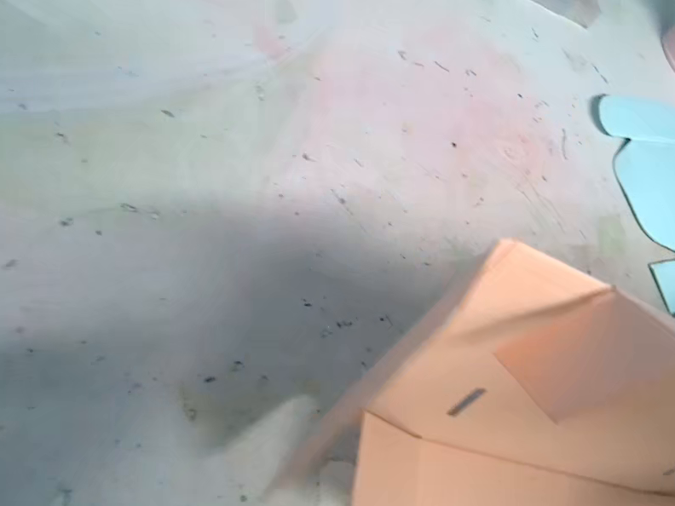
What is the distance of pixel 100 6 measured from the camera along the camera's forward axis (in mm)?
279

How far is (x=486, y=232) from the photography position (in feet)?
1.064

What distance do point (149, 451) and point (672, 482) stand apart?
24.5 centimetres

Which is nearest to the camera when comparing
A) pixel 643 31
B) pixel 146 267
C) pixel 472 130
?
pixel 146 267

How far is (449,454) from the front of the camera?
0.233 meters

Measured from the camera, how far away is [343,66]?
331mm

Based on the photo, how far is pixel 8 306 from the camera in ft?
0.692

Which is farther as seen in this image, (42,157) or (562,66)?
(562,66)

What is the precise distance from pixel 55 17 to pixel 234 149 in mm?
85

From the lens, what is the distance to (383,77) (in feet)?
1.127

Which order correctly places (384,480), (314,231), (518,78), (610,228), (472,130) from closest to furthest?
(384,480), (314,231), (472,130), (610,228), (518,78)

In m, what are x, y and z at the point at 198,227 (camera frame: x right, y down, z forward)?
(-0.054, -0.009, 0.250)

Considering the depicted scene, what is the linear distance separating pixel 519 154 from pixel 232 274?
0.218 m

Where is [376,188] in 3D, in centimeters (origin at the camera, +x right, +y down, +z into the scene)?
(2.2, -3.1, 30.2)

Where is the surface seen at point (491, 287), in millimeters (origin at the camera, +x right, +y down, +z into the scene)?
(45, 10, 159)

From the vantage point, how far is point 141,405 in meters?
0.212

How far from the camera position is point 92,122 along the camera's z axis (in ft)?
0.828

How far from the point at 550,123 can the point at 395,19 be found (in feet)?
0.444

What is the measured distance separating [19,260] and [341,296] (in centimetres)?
11.8

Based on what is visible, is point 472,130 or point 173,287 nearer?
point 173,287

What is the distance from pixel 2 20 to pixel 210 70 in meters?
0.078

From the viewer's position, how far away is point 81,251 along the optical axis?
22.8 centimetres

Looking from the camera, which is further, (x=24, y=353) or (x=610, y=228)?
(x=610, y=228)
